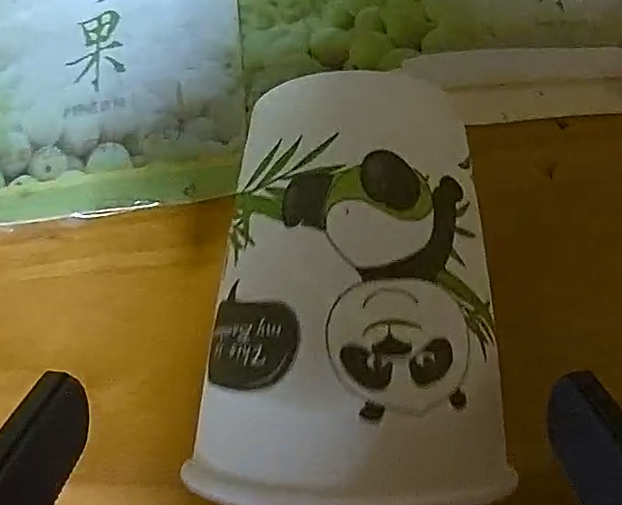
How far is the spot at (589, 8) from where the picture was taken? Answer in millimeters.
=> Around 165 millimeters
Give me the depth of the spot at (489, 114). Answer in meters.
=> Around 0.163 meters
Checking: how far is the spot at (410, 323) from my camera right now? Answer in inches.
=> Around 3.9 inches
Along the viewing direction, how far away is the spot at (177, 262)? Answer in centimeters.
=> Around 16.0 centimeters
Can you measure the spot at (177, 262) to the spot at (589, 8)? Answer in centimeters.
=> Around 15.7 centimeters
